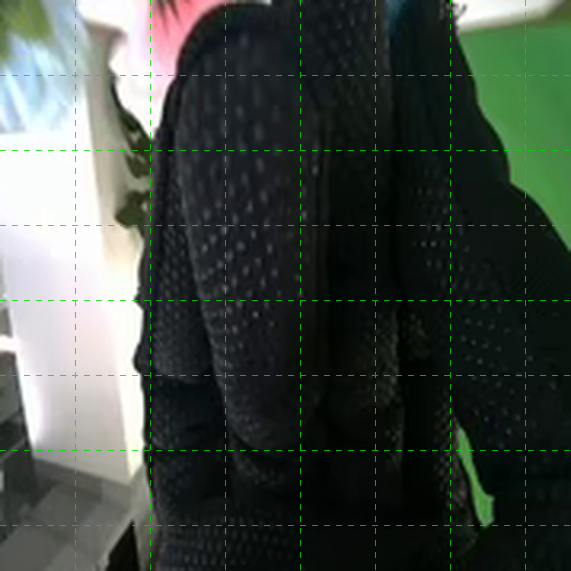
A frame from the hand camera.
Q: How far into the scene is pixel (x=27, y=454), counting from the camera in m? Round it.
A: 3.8 meters
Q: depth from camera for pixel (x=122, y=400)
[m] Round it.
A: 3.1 meters
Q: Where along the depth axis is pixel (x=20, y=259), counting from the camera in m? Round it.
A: 3.1 meters
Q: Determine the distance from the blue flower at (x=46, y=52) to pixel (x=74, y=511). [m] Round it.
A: 3.8 meters
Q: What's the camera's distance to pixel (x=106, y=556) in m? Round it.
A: 3.0 meters
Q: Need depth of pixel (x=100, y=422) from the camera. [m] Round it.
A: 3.2 meters
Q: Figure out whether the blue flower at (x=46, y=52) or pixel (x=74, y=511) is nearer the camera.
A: The blue flower at (x=46, y=52)
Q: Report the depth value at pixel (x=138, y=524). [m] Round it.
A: 3.3 meters
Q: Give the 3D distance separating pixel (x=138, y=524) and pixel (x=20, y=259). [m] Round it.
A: 1.6 meters
